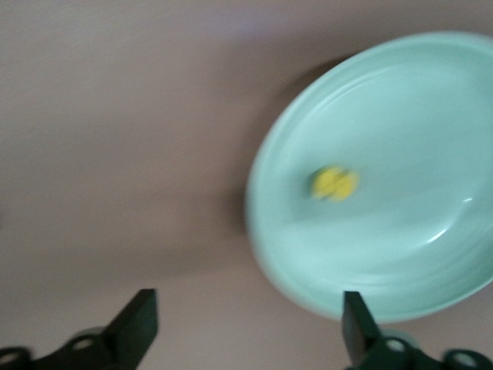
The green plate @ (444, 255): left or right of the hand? right
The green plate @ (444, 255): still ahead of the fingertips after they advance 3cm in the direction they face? yes
